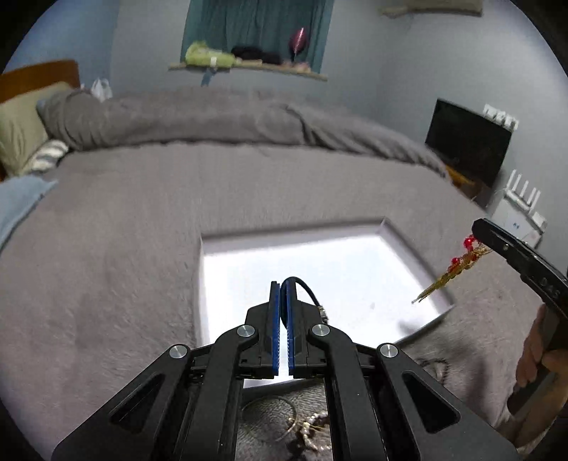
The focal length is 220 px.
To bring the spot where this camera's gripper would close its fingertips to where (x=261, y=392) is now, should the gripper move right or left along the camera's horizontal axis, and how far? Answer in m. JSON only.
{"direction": "left", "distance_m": 0.019}

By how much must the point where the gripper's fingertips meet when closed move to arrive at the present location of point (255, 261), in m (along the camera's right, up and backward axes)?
(-0.037, 0.000, -0.154)

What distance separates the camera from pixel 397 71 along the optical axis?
5.292 ft

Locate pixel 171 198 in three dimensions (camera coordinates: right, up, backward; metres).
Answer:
(-0.212, 0.069, -0.373)

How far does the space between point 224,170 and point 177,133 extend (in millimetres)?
288

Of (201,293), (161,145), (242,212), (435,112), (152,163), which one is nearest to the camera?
(201,293)

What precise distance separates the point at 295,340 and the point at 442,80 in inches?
83.98

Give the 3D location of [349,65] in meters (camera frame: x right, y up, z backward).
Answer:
(0.728, 1.866, -1.798)

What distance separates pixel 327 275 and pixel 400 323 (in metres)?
0.115

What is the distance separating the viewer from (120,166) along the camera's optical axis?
1.484 feet

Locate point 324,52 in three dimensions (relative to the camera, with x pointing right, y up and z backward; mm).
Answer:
(428, 1914, -1674)

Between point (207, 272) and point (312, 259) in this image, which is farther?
point (312, 259)

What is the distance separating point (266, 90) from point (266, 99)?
135mm

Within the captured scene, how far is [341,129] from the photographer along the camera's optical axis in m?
0.710

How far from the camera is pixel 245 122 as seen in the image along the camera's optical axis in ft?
2.098

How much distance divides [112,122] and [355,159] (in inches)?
35.18

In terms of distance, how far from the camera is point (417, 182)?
636 millimetres

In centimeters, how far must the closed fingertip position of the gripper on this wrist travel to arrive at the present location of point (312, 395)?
11.5

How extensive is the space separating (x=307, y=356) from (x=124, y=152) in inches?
29.41

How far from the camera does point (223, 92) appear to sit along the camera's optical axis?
92.8 cm

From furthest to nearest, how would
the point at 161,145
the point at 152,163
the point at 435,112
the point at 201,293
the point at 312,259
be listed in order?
1. the point at 435,112
2. the point at 161,145
3. the point at 152,163
4. the point at 312,259
5. the point at 201,293

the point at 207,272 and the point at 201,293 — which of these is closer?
the point at 201,293

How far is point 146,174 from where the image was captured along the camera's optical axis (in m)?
0.432

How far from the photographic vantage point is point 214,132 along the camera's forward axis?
2.031 ft

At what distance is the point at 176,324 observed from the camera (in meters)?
0.195

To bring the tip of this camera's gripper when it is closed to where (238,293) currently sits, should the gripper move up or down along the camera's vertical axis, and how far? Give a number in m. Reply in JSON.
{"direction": "down", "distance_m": 0.033}

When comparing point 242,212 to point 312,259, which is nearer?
point 312,259
